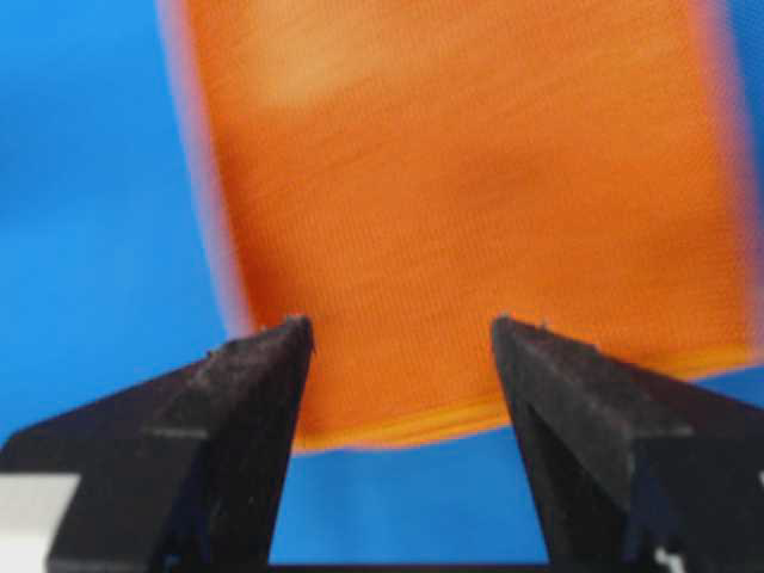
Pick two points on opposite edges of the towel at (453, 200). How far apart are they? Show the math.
True size ~ 14.9 cm
Endpoints: (222, 232), (741, 162)
Size in pixels = sqrt((741 - 222)**2 + (232 - 162)**2) = 524 px
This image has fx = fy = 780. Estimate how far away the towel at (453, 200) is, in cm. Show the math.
Distance = focal length * true size / size in pixels = 780 * 14.9 / 524 = 22.2 cm
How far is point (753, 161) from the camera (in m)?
0.203
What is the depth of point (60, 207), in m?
0.259
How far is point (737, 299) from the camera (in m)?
0.203
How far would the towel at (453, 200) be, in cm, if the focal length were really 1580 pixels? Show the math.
Distance = focal length * true size / size in pixels = 1580 * 14.9 / 524 = 44.9 cm
